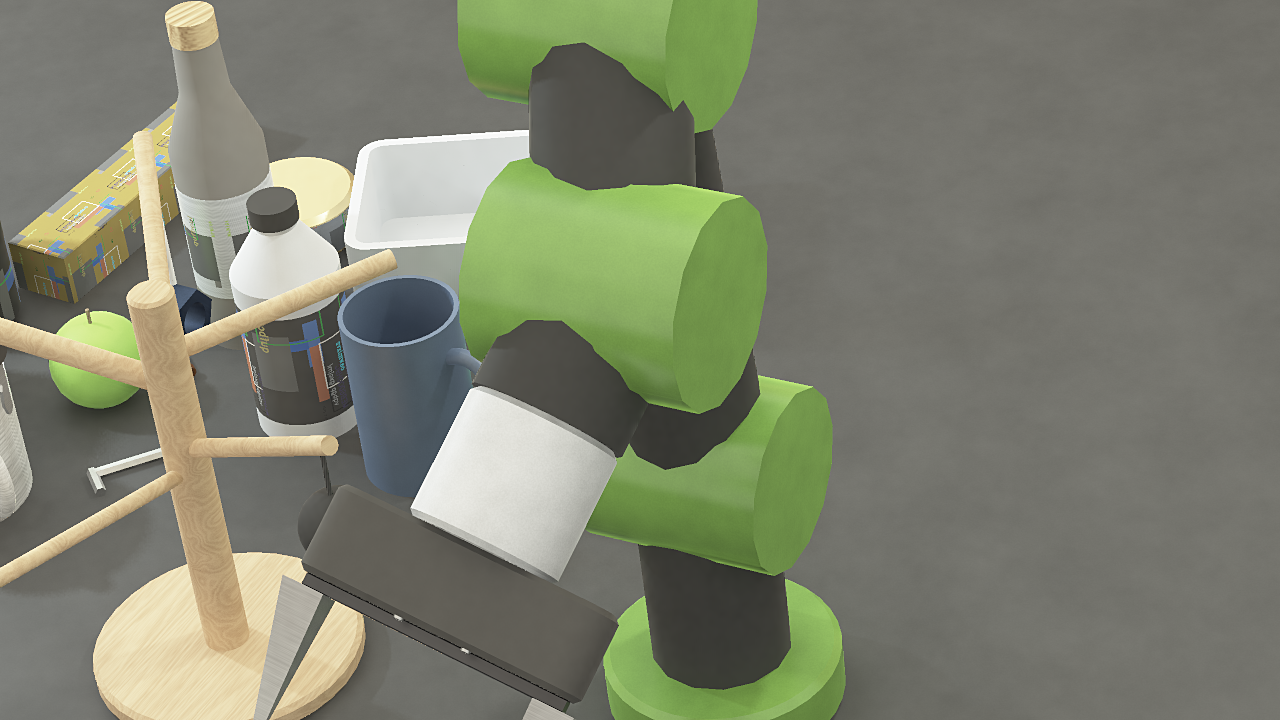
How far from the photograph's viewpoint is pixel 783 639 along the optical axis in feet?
6.422

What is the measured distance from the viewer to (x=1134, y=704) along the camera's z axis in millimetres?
1957

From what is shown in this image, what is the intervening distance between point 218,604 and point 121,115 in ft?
2.034

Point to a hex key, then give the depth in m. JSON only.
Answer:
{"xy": [119, 468], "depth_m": 2.214}

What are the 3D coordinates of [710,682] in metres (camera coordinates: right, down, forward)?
(0.038, 0.173, 1.947)

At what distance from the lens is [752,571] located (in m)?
1.910

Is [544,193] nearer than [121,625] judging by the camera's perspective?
Yes

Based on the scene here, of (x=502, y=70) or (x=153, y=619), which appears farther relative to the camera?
(x=153, y=619)

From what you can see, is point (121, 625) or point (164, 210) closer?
point (121, 625)

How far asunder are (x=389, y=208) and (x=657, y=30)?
78.1cm

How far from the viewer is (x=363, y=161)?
2359 millimetres

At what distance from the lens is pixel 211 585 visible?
2021 millimetres

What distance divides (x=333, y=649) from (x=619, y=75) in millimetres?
513

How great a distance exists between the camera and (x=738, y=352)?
166.6cm

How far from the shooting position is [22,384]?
2302 millimetres

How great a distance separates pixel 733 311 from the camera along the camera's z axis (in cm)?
165.2

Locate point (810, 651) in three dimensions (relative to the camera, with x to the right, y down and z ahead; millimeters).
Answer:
(92, 158, 1966)

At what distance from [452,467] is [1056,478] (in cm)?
59.5
